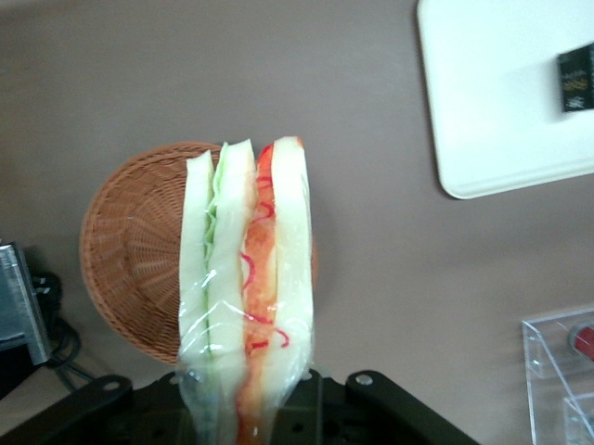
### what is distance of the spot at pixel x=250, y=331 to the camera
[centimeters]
around 11.3 centimeters

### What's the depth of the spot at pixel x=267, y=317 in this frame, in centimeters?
around 11.5 centimeters

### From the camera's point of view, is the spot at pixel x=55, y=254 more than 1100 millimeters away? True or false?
false

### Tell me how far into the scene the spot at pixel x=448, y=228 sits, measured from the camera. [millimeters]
around 496 millimeters

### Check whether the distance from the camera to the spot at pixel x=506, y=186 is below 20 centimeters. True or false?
false

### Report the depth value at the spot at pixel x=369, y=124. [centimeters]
around 46.5 centimeters

